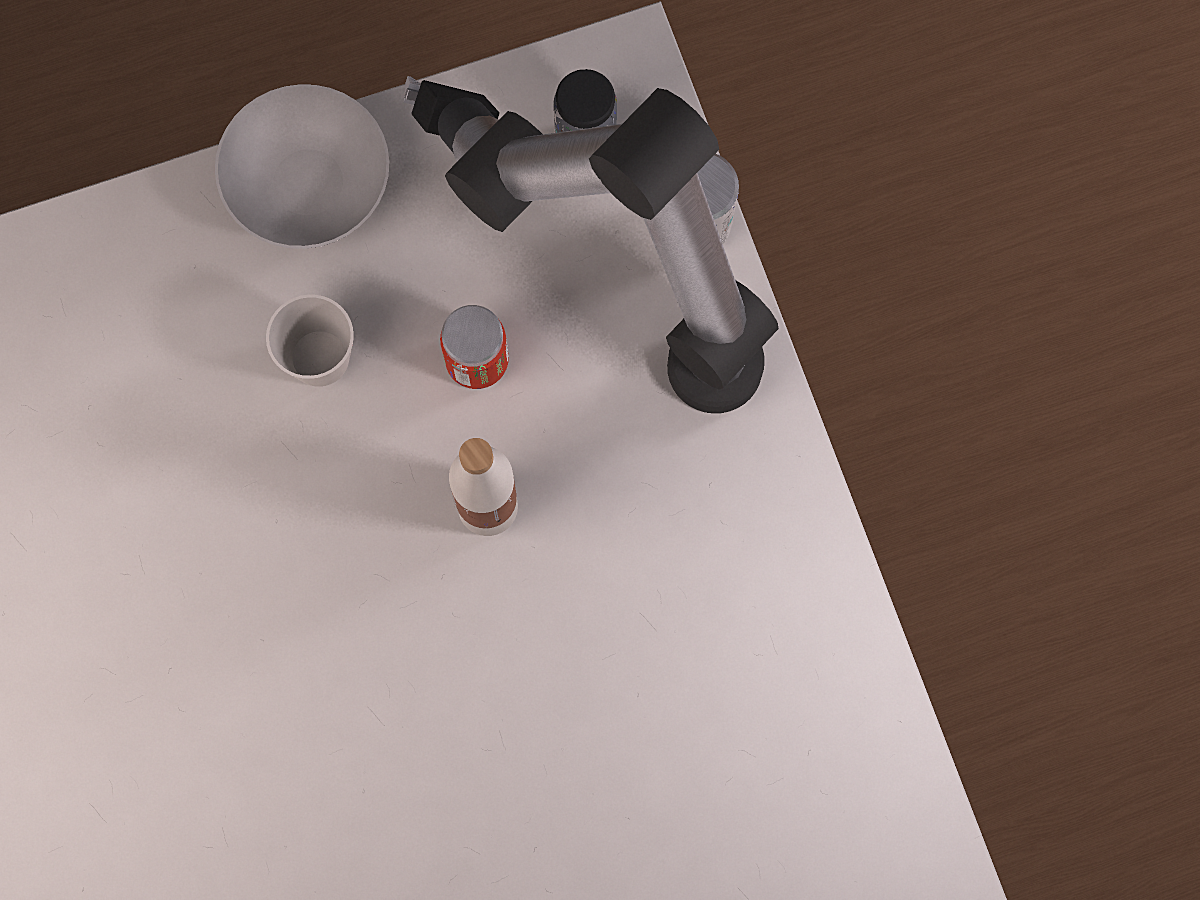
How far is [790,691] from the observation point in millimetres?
2071

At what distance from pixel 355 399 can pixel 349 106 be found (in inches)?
11.88

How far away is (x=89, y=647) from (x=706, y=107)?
1.367 metres

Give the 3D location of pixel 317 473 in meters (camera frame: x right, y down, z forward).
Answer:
(-0.283, 0.024, 2.118)

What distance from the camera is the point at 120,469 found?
6.950 ft

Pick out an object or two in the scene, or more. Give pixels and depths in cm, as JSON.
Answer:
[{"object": "cup", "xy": [311, 339], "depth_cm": 214.6}, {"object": "jar", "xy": [474, 347], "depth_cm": 205.1}]

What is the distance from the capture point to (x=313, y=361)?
2141 mm

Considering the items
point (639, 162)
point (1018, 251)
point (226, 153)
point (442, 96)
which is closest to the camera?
point (639, 162)

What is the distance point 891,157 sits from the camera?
3043 mm

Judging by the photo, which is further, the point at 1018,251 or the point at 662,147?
the point at 1018,251

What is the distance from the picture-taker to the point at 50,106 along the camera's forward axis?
305.4cm

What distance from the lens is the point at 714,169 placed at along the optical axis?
2077 mm

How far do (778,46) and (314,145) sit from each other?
3.551 feet

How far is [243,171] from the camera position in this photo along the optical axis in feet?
7.126

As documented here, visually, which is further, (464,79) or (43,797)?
(464,79)

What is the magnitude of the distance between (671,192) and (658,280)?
0.435m

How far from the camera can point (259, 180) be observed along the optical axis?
2.182m

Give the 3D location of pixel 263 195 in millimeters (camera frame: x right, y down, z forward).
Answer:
(-347, -262, 2179)
